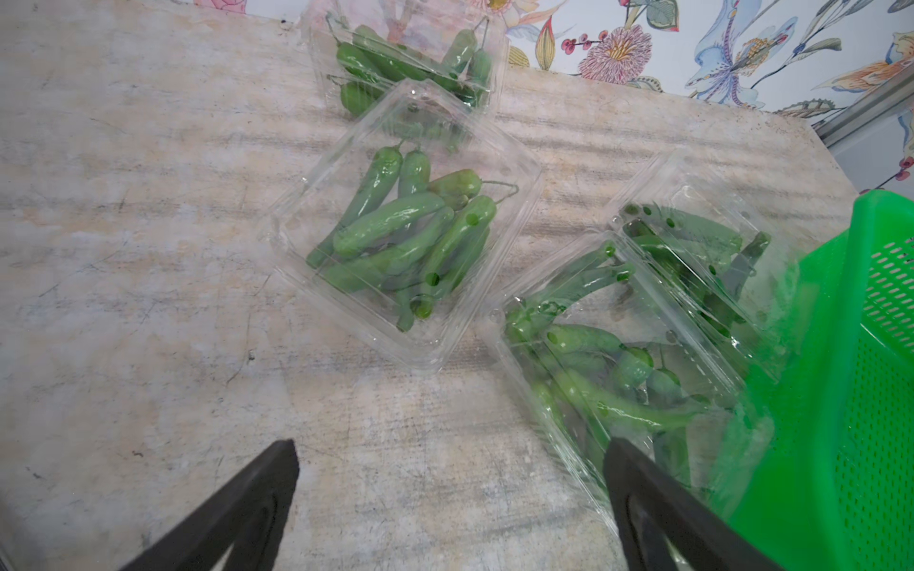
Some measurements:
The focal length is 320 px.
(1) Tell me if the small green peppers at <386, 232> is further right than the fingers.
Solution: no
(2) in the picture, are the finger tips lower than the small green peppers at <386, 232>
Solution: yes
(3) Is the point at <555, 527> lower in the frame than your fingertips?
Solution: yes
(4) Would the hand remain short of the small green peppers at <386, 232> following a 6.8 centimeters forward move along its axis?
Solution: yes
